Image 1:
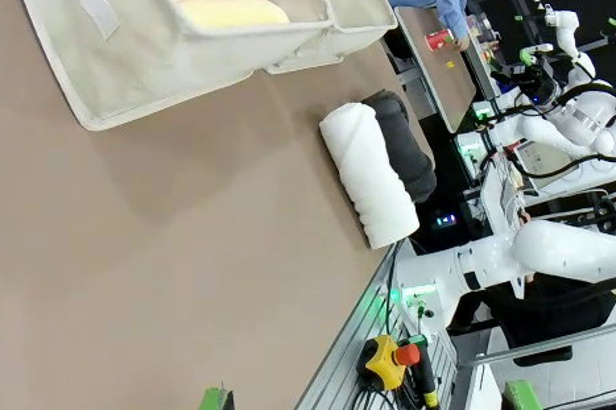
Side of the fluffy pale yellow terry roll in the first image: left.
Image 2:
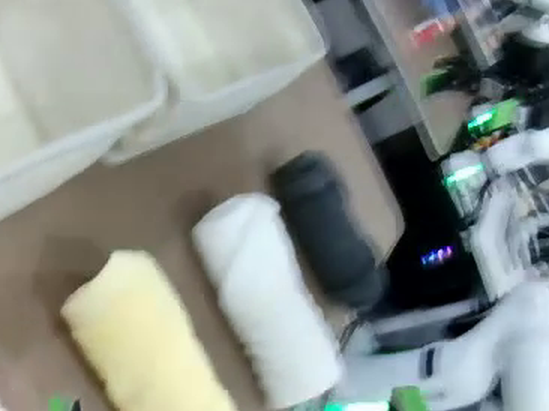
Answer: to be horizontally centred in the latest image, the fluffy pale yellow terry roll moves right.
